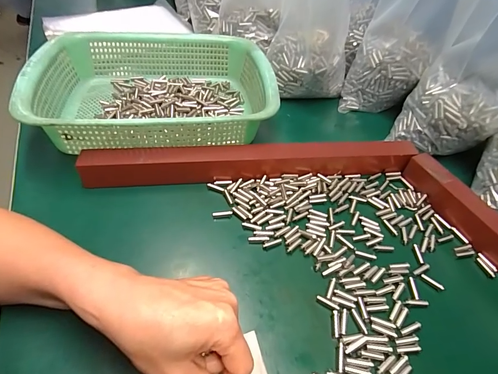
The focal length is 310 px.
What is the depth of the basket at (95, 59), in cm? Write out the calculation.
Endpoints: (9, 99), (276, 80)
True size: about 36.5 cm
Size in the image = sqrt((276 - 9)^2 + (99 - 80)^2) = 268 px
Distance = focal length * true size / size in the image = 310 * 36.5 / 268 = 42.2 cm
